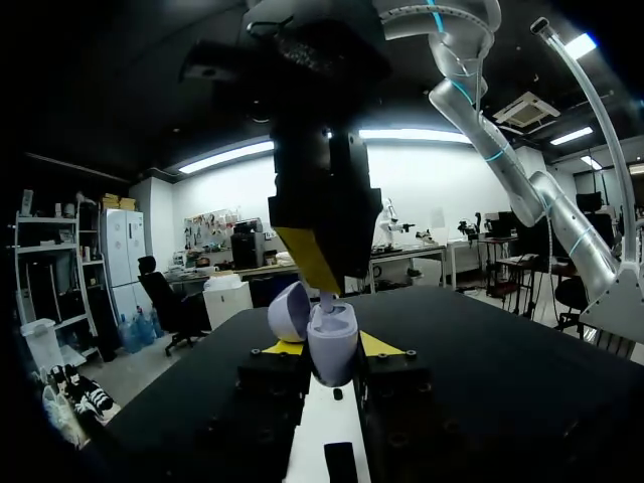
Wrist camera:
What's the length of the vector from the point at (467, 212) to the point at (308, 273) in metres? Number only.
3.79
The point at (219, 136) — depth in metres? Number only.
2.56
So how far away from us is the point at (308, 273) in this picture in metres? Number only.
0.10
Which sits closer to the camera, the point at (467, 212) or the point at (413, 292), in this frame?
point at (413, 292)
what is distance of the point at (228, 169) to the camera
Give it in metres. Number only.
3.07
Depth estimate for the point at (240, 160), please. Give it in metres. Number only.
3.07
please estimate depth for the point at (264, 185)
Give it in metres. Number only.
3.07
